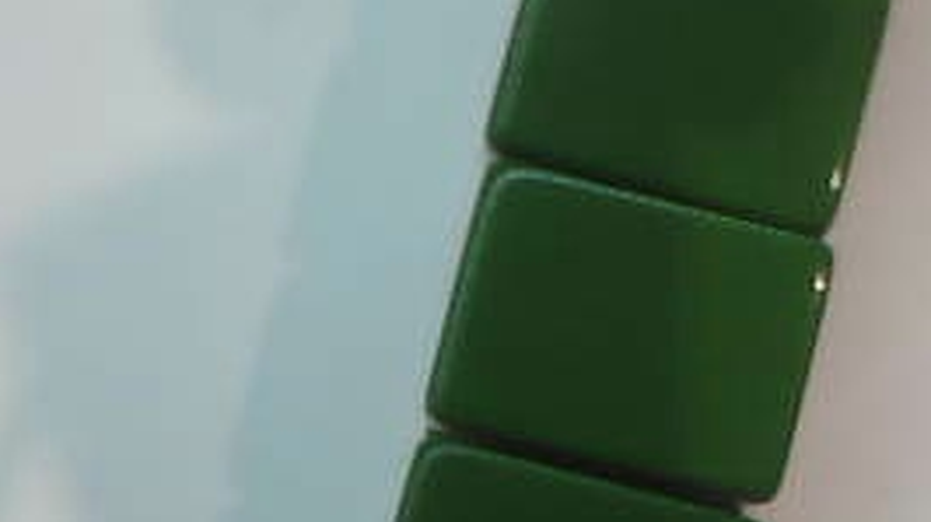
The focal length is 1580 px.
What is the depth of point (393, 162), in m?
0.236
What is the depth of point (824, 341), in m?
0.236
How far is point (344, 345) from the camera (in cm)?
23.3
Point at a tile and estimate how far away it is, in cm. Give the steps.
Pixel: (687, 64)
Opposite edges: (515, 21), (861, 108)
Apparent size = sqrt((861 - 515)^2 + (108 - 21)^2) = 357 px
Actual size ≈ 4.3 cm
Depth = focal length * actual size / apparent size = 1580 * 4.3 / 357 = 19.0 cm
